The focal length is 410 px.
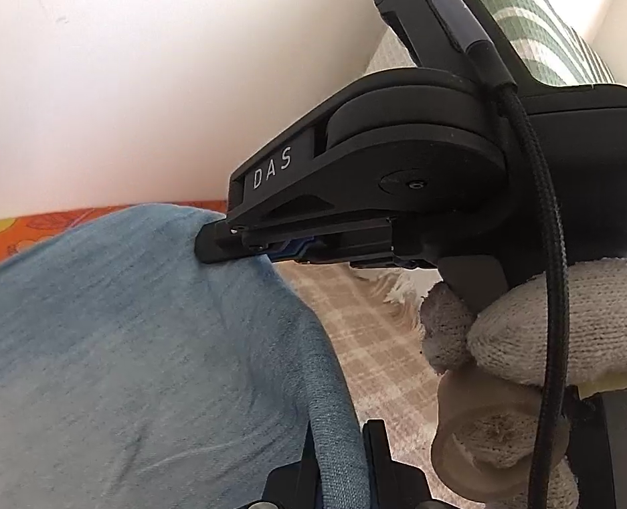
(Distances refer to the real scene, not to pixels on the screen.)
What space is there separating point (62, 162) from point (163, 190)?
11.3 cm

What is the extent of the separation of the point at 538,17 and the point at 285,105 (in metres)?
0.275

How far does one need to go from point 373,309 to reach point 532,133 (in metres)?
0.282

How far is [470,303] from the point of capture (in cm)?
9.8

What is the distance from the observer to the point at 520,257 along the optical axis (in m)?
0.092

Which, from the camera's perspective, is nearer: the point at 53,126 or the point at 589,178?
the point at 589,178

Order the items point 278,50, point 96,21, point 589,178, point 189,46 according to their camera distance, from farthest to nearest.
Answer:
point 278,50 > point 189,46 > point 96,21 > point 589,178

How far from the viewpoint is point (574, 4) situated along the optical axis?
55.2 cm

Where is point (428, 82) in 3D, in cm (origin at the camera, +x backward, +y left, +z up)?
(-8.0, -2.3, 3.8)

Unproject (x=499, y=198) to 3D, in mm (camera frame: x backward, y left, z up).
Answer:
(-90, -43, 14)

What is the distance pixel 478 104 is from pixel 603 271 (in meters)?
0.047

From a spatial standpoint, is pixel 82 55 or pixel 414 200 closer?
pixel 414 200

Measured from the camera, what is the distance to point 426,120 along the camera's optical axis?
78 millimetres

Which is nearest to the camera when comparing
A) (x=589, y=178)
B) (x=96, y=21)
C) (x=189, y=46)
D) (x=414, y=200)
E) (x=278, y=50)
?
(x=589, y=178)

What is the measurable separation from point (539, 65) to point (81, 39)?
375 millimetres

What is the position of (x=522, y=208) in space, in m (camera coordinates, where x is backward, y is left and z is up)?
(-0.087, -0.048, 0.012)

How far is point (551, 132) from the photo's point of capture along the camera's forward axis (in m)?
0.082

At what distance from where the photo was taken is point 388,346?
0.316 m

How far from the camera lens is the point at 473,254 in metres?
0.099

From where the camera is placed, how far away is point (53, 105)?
0.916 feet

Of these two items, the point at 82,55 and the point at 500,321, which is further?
the point at 82,55

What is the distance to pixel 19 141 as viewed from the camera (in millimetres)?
275

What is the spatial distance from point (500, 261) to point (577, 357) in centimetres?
3.2
